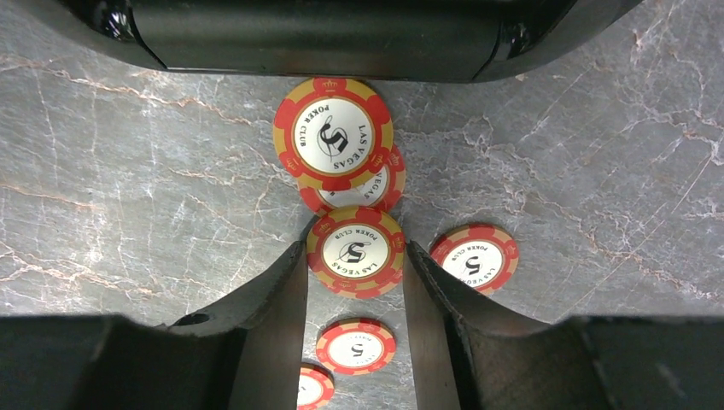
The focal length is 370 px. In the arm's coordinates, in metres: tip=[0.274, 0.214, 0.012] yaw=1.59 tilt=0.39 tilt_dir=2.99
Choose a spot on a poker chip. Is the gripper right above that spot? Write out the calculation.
Poker chip: pixel (333, 121)
Going straight down, the gripper lands at: (356, 247)
Error right in the picture ≈ -0.007 m
Error up in the picture ≈ 0.052 m
Picture right, in the arm's axes = (cos(yaw), sin(yaw)) = (cos(1.59), sin(1.59)) = (-0.019, 1.000)
Picture up, in the arm's axes = (-sin(yaw), cos(yaw)) = (-1.000, -0.019)
Move = error right × picture right + error up × picture up = -0.007 × (-0.019, 1.000) + 0.052 × (-1.000, -0.019) = (-0.052, -0.008) m
Target = tip + move = (0.274, 0.214) + (-0.052, -0.008) = (0.222, 0.206) m
Length of the move = √((-0.052)² + (-0.008)²) = 0.053 m
Lined up (within 0.02 m)? 0.053 ≥ 0.02, so no
